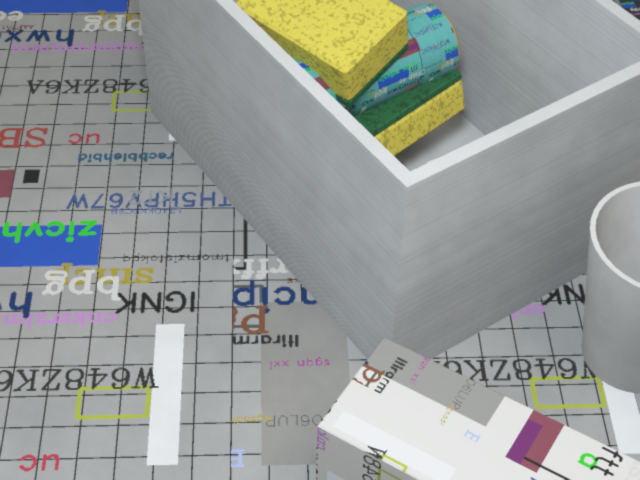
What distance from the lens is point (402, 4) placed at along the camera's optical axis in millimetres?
920

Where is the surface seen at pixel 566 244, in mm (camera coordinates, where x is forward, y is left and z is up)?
(770, -156, -3)

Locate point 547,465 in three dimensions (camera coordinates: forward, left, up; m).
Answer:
(0.630, -0.118, -0.117)

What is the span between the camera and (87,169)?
872 millimetres

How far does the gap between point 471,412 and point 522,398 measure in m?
0.10

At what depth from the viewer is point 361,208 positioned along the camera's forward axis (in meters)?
0.68

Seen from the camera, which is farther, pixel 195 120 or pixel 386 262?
pixel 195 120

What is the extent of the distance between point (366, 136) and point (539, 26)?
202mm

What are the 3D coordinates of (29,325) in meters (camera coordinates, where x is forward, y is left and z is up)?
(0.775, 0.185, -0.054)

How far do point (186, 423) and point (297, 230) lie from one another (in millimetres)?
140

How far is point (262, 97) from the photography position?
0.73m

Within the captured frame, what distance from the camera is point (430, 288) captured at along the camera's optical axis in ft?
2.31

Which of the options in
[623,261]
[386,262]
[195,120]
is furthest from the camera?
[195,120]

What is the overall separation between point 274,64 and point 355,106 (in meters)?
0.11

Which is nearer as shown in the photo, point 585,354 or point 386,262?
point 386,262

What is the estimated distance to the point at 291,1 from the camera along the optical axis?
2.551 ft

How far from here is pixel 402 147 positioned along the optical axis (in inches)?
32.06

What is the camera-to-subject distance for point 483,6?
83.4 centimetres

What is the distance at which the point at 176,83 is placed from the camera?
0.84 metres

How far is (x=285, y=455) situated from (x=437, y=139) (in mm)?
291

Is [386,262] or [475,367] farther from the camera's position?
[475,367]

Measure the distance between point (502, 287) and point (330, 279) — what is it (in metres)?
0.11

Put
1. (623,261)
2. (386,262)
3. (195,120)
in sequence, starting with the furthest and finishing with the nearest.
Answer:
1. (195,120)
2. (623,261)
3. (386,262)
